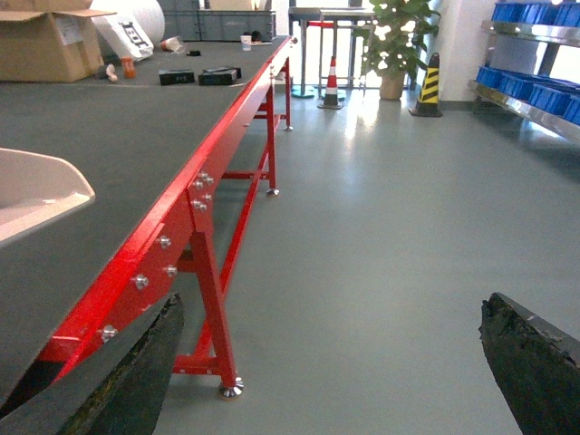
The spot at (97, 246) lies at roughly 495 mm from the camera.
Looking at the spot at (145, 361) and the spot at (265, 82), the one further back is the spot at (265, 82).
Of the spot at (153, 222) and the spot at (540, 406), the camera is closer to the spot at (540, 406).
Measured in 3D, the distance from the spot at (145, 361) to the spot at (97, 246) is 482 mm.
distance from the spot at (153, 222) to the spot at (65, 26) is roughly 1359 mm
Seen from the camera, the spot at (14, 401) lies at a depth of 304 mm.
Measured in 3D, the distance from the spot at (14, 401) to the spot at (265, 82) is 1605 mm.
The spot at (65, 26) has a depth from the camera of 1412 mm.
